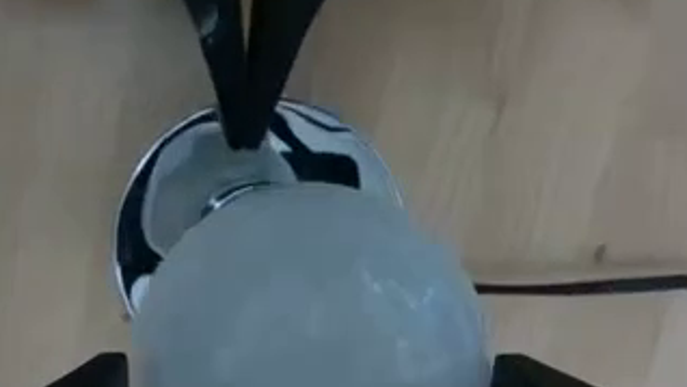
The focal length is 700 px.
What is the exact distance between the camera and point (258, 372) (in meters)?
0.107

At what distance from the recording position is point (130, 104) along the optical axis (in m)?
0.237

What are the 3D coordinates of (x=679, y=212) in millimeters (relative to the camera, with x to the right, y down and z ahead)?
(127, 8, 288)

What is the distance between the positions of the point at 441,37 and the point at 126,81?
112mm

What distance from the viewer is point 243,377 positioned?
0.107 meters

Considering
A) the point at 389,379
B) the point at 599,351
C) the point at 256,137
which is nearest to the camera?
the point at 389,379

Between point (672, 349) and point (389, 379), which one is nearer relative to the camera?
point (389, 379)

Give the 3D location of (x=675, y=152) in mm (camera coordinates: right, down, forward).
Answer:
(122, -14, 284)

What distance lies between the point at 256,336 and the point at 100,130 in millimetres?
152

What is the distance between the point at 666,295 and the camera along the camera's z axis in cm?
29.2

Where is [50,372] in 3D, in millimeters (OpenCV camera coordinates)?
(-108, 66, 240)

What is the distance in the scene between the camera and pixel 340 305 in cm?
10.9

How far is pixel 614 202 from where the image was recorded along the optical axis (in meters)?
0.282

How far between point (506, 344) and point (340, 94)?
0.385 ft

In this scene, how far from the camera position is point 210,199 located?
240mm

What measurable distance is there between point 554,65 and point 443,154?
0.165 feet

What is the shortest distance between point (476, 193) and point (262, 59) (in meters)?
0.106

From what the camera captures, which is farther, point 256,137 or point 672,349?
point 672,349

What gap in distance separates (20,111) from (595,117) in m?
0.206

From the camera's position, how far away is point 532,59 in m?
0.268

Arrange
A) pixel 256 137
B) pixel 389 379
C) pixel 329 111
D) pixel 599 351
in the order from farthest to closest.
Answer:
pixel 599 351 > pixel 329 111 > pixel 256 137 > pixel 389 379

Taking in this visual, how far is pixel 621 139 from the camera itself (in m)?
0.279
